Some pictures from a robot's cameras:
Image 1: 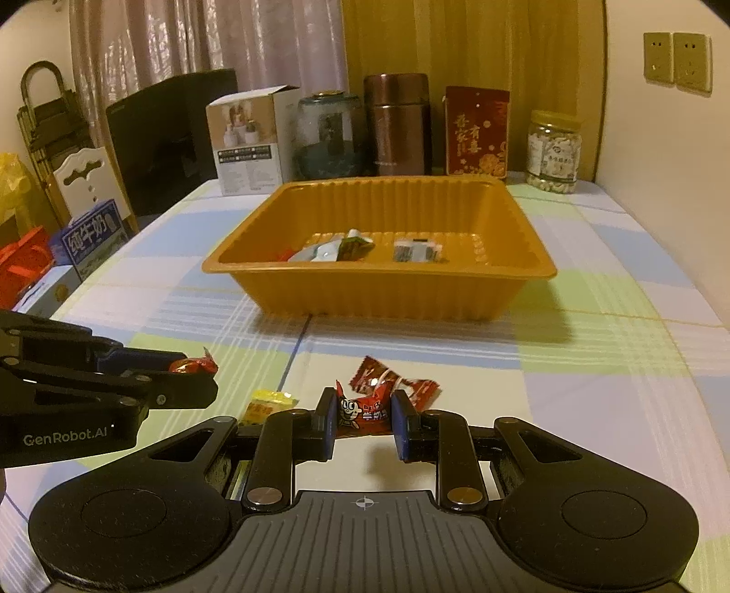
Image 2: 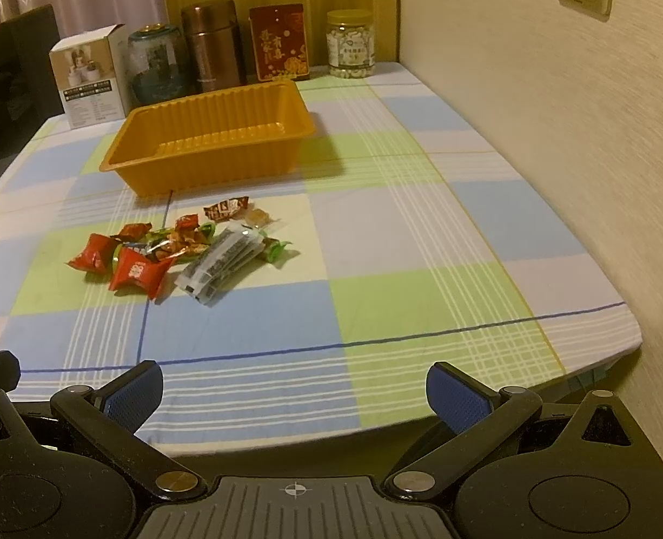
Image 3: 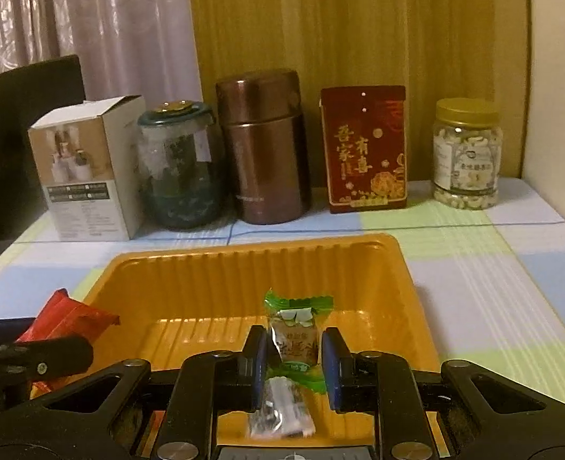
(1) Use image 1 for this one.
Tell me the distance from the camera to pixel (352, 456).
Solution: 0.189 meters
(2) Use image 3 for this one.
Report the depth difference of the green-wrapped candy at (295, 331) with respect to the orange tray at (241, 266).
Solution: -0.215 meters
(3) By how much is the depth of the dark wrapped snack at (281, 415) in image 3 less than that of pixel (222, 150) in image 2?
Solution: 0.214 meters
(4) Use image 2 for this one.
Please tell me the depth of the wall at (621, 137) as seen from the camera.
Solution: 0.309 meters
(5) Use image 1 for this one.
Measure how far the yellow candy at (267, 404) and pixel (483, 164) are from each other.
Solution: 0.499 meters
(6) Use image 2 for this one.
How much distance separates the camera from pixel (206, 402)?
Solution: 0.282 meters
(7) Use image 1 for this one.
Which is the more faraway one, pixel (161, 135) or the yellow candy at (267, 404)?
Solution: Pixel (161, 135)
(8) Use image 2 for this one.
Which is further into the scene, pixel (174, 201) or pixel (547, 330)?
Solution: Pixel (174, 201)
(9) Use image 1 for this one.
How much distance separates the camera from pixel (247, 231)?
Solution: 0.308 meters
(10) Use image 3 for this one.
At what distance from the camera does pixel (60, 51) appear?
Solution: 1.272 meters
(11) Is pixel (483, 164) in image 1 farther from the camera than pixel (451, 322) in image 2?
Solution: Yes
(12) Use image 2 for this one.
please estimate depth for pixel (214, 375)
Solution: 0.300 meters
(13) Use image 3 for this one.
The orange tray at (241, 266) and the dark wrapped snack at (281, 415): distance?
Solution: 0.150 meters
